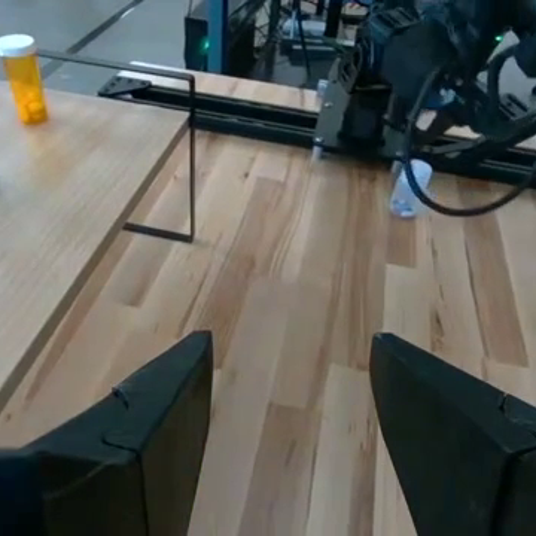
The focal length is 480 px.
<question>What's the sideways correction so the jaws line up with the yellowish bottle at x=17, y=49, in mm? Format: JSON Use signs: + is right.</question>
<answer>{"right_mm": -184}</answer>
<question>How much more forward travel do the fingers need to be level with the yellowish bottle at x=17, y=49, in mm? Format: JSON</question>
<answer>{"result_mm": 282}</answer>
